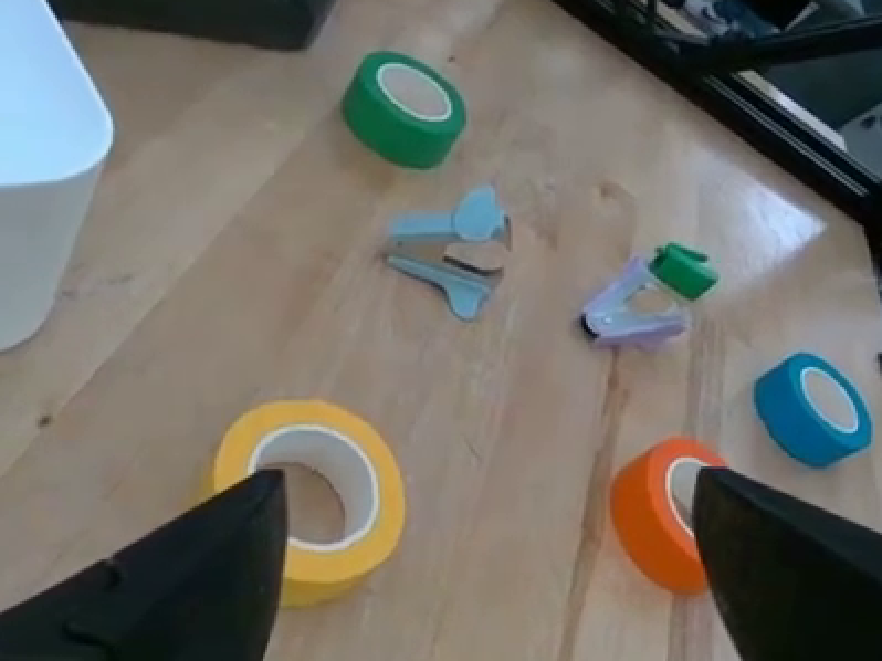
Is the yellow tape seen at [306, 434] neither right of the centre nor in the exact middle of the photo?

yes

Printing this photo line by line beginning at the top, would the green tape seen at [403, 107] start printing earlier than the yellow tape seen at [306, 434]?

yes

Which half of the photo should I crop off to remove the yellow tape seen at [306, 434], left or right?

left

